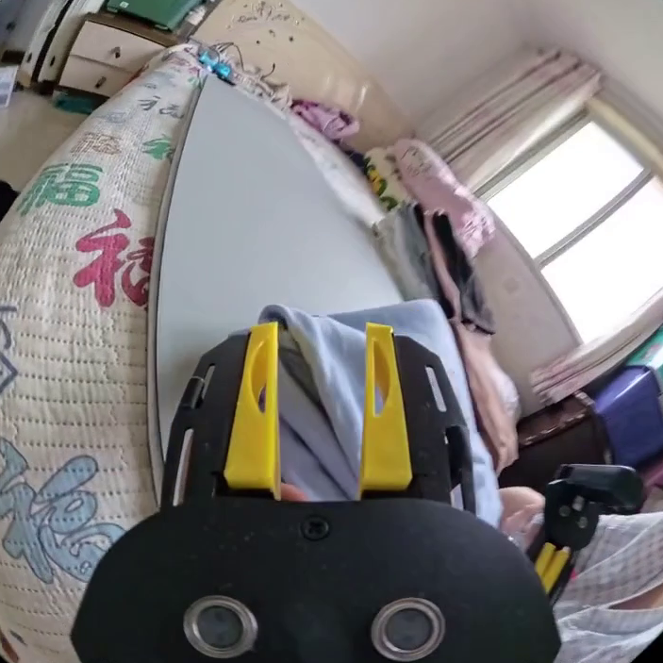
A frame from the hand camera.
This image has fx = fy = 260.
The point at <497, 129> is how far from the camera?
155.9 centimetres
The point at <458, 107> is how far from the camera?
175.9 centimetres
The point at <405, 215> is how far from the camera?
83.9 centimetres
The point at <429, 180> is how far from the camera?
143.4 centimetres
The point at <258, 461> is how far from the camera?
6.5 centimetres
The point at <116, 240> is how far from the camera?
19.8 centimetres
